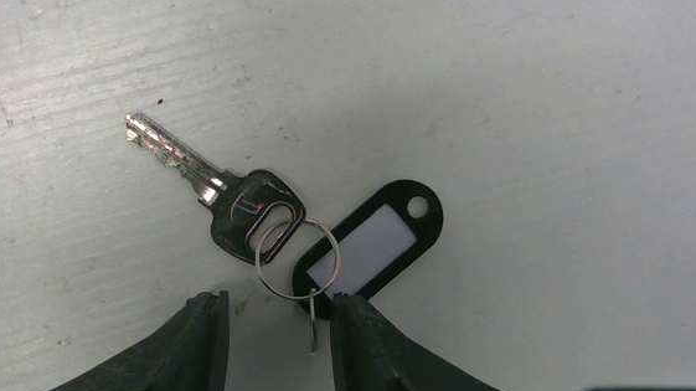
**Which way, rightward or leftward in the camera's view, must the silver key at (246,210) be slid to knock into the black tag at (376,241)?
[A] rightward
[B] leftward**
A

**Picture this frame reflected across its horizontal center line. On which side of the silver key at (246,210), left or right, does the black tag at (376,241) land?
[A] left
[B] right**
B

